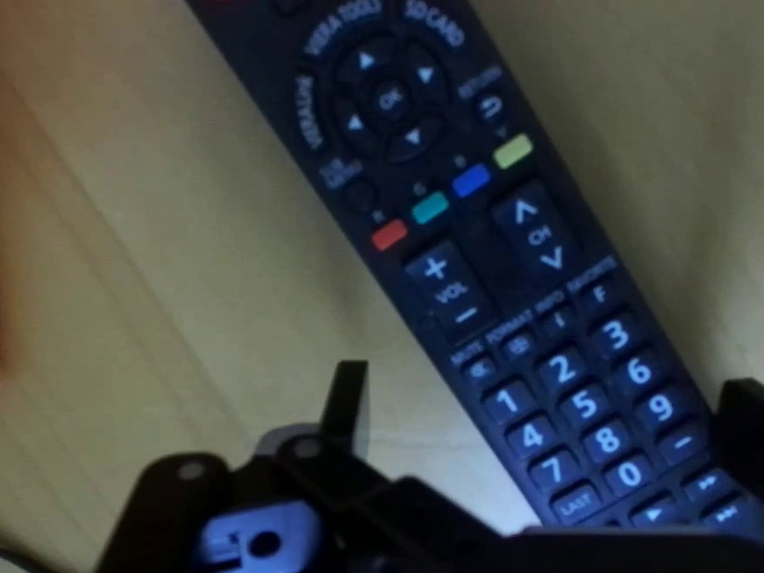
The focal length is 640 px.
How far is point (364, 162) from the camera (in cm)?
14.1
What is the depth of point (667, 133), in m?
0.159
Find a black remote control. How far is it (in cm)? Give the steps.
Location: (374, 75)
Edges: (411, 327), (587, 206)
Apparent size = sqrt((587 - 411)**2 + (327 - 206)**2) = 214 px
Real size ~ 4.8 cm
Depth = focal length * real size / apparent size = 640 * 4.8 / 214 = 14.4 cm
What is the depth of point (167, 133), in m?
0.167
